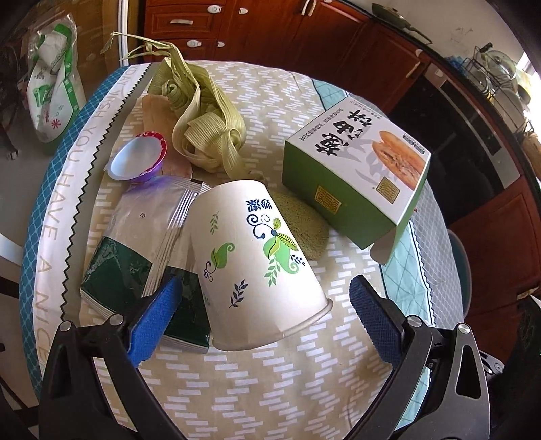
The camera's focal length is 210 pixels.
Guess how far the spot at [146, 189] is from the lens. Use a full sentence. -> The spot at [146, 189] appears at a camera distance of 0.140 m.
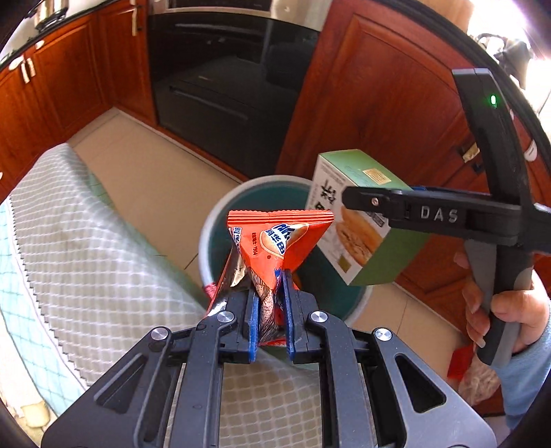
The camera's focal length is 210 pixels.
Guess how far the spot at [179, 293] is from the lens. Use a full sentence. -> The spot at [179, 293] appears at a camera distance of 0.167 m.
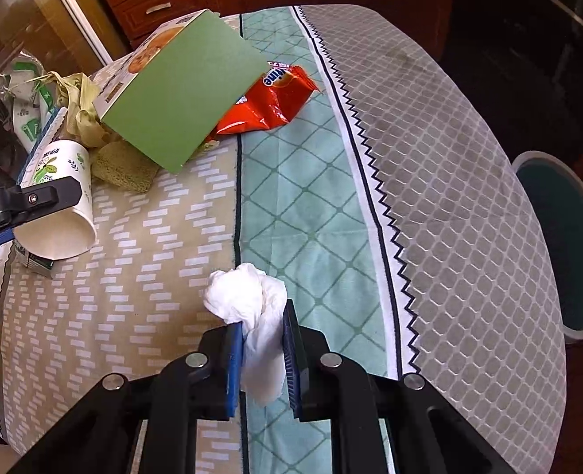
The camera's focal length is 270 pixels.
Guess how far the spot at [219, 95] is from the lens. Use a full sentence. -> The spot at [219, 95] appears at a camera distance of 0.146 m.
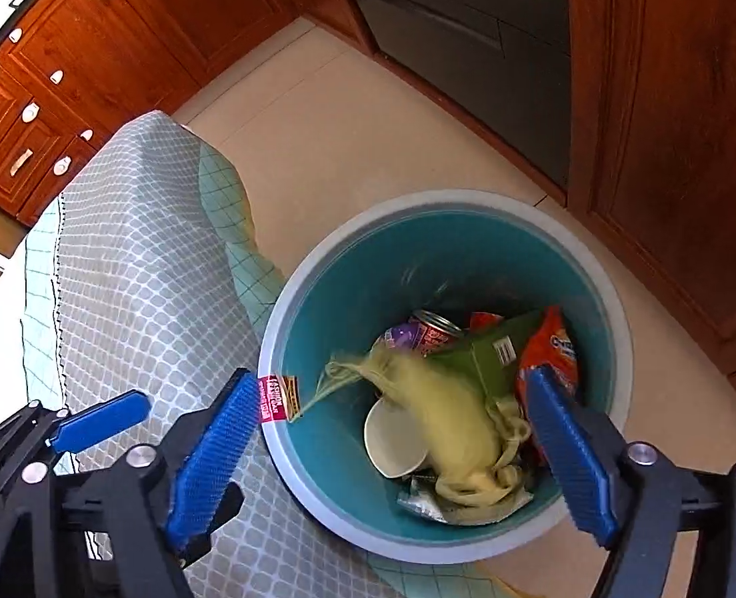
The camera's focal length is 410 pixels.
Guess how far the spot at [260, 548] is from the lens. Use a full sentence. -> The spot at [260, 548] appears at a camera distance of 0.185 m.
